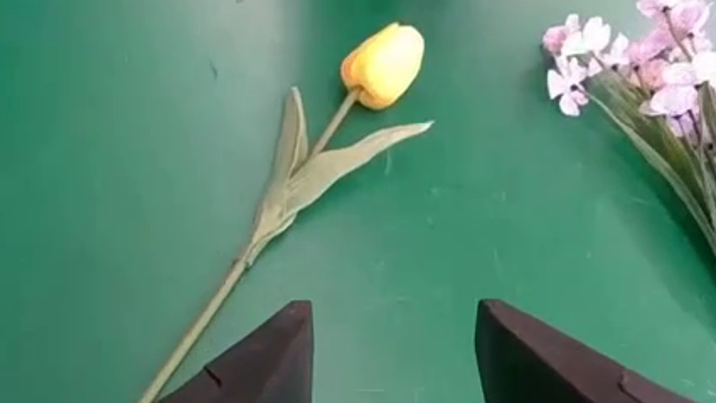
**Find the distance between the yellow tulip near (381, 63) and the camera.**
About 27.5cm.

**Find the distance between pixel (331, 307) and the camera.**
About 22.5cm.

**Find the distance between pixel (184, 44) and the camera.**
About 29.5cm.

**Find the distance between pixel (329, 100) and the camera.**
About 29.6cm.

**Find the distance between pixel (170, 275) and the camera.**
About 21.6cm.

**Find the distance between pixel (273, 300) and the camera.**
About 22.1cm.

